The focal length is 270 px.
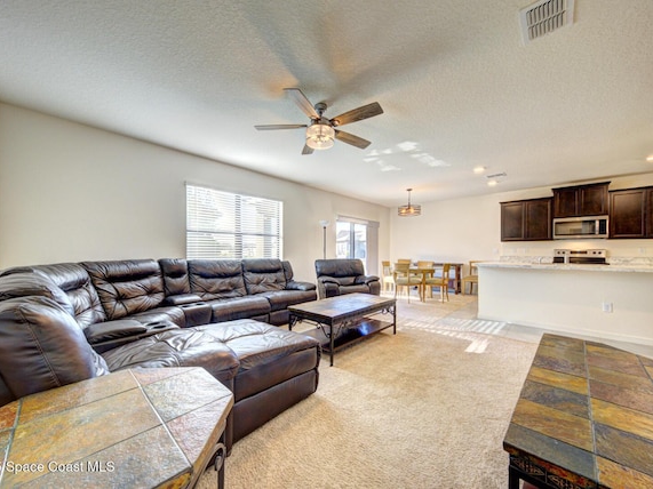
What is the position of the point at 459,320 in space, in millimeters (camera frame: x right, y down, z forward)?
(2206, 1265, 4494)

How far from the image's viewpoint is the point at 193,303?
3279 millimetres

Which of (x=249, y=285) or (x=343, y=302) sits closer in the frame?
(x=343, y=302)

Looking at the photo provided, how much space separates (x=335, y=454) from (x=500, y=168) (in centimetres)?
493

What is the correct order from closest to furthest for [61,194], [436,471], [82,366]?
1. [82,366]
2. [436,471]
3. [61,194]

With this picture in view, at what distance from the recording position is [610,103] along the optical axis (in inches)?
99.9

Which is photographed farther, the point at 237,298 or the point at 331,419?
the point at 237,298

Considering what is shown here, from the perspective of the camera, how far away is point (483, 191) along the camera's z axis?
653cm

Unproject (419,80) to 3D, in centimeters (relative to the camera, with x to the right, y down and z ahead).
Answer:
(76, -135, 221)

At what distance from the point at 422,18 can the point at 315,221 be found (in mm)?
4627

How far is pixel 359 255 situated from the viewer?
777 cm

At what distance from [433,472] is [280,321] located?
276 cm

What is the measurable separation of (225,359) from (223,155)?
3.32 metres

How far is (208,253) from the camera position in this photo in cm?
431

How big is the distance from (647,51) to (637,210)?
14.8 ft

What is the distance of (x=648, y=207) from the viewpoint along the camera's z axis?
4.73 meters

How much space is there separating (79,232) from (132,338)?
1994mm

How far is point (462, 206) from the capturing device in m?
7.30

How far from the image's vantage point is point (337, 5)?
1538mm

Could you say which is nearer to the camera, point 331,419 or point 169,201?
point 331,419

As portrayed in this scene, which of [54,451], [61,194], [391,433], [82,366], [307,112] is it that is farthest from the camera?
[61,194]

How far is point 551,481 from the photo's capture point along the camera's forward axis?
74 centimetres

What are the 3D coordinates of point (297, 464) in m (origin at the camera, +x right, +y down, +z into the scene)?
(-0.16, 1.22, 1.49)
